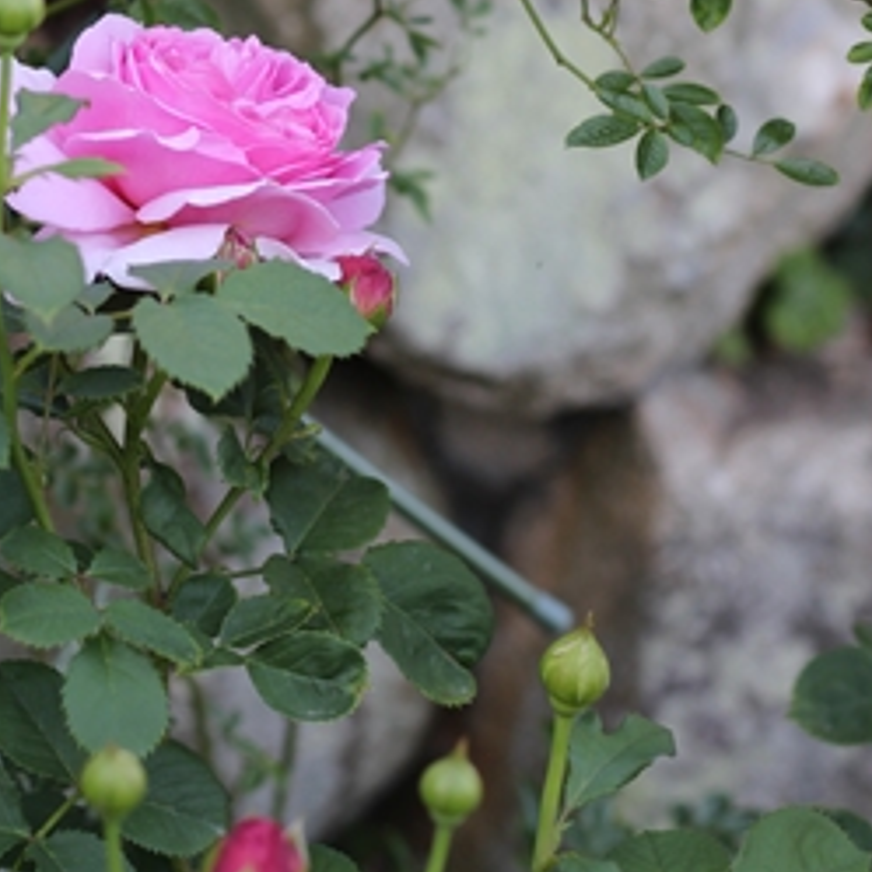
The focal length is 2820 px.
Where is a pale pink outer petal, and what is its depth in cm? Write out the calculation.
Pixel: (162, 253)
Edges: (103, 267), (225, 229)
Span in pixels = √((225 - 103)² + (267 - 229)²) = 128 px
True span ≈ 2.9 cm
Distance from the camera = focal length · true span / span in pixels = 2820 · 2.9 / 128 = 63.9 cm
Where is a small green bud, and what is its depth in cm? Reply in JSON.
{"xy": [12, 1], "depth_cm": 58.9}
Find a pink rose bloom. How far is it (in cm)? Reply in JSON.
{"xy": [197, 155], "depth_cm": 64.5}
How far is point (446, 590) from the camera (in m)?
0.70
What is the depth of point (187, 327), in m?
0.60
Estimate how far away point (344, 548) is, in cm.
67.8
